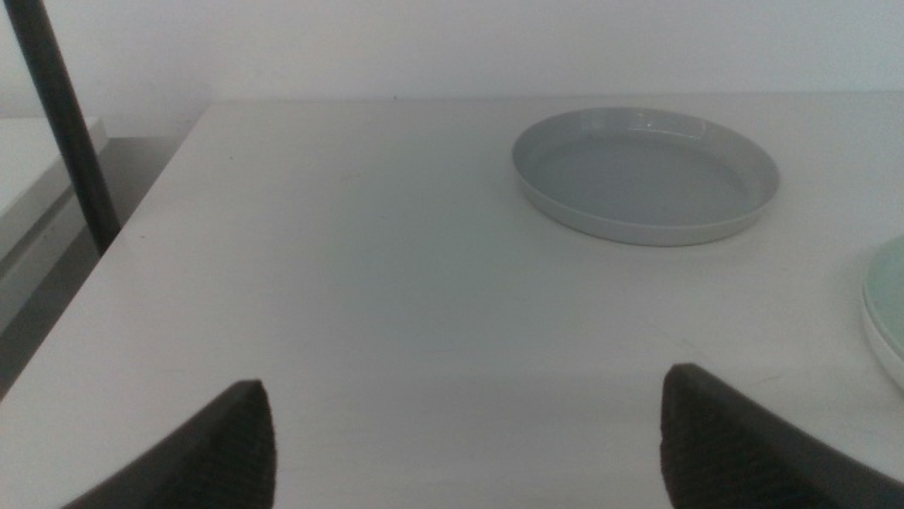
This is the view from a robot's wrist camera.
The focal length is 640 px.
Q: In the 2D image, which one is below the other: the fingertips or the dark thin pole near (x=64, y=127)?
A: The fingertips.
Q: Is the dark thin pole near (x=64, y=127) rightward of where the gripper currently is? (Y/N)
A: N.
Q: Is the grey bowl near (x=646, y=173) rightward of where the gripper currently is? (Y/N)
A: Y.
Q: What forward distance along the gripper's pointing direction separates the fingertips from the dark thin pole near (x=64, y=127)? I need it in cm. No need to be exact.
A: 30 centimetres.
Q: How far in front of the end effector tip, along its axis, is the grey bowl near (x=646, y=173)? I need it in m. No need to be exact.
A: 0.38 metres.
